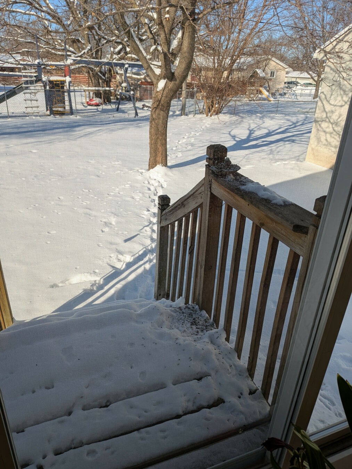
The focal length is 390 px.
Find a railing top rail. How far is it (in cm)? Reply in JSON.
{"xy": [265, 203], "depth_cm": 198.7}
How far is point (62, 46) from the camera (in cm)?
199.6
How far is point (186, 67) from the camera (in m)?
2.125
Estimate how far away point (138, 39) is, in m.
2.133
